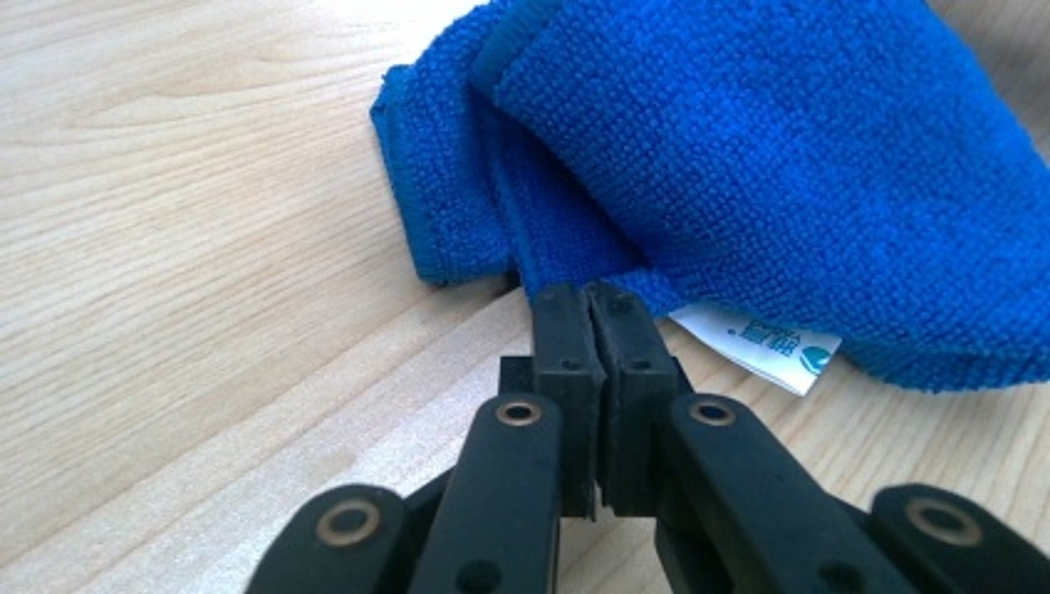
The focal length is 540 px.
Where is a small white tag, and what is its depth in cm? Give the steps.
Position in the image: (786, 352)
Edge pixels: (690, 332), (822, 367)
Apparent size = sqrt((822 - 690)^2 + (367 - 332)^2) = 137 px
Physical size ≈ 3.0 cm
Depth = focal length * physical size / apparent size = 540 * 3.0 / 137 = 11.8 cm
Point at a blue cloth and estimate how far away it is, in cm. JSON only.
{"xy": [759, 154], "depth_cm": 11.1}
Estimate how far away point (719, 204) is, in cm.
11.2
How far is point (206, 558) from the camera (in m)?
0.096
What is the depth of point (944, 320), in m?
0.108
